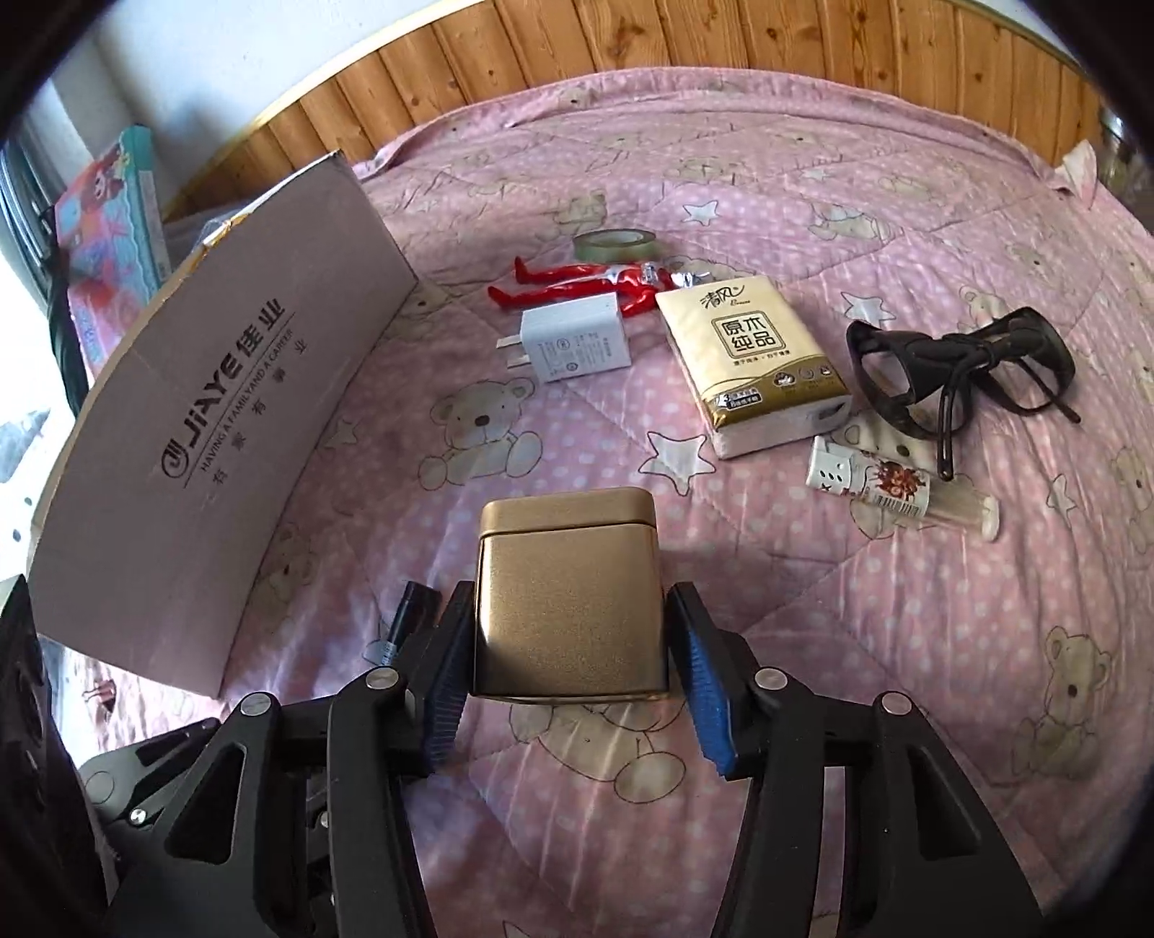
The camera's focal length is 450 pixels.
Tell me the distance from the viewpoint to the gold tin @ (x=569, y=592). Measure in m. 0.102
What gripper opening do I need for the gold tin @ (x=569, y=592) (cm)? 4.5
